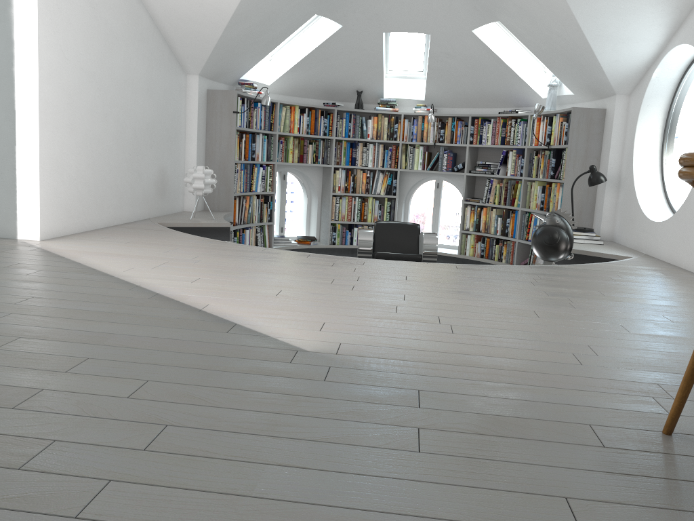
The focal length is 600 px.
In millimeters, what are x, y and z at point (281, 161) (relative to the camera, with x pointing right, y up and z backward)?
(-849, 1055, -7797)

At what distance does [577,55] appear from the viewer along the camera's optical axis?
578 centimetres

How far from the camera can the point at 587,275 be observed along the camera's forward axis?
4.00 m

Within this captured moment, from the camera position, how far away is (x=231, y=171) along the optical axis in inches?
269

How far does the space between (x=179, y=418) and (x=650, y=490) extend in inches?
43.4

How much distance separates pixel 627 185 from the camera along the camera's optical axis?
5.89 metres

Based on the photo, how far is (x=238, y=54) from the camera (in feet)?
21.4

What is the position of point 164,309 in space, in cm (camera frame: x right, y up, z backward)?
(-77, -28, -254)

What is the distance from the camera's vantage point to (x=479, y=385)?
6.12 feet

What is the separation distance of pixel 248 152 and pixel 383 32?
2198mm

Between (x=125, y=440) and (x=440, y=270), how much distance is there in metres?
2.74

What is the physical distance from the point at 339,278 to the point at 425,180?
5581 mm

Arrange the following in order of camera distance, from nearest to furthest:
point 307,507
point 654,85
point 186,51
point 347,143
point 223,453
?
point 307,507
point 223,453
point 654,85
point 186,51
point 347,143

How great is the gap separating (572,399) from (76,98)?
13.2 ft

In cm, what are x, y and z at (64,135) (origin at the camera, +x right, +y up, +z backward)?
(-202, 77, -430)

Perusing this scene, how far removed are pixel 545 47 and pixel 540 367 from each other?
495cm

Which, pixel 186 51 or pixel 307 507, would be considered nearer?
pixel 307 507

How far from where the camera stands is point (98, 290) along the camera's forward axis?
9.16 ft

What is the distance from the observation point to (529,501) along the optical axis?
1229 mm

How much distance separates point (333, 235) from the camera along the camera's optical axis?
8395mm

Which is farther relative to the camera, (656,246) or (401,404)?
(656,246)

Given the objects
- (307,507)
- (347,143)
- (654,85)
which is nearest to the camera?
(307,507)

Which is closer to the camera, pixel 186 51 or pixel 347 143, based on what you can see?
pixel 186 51
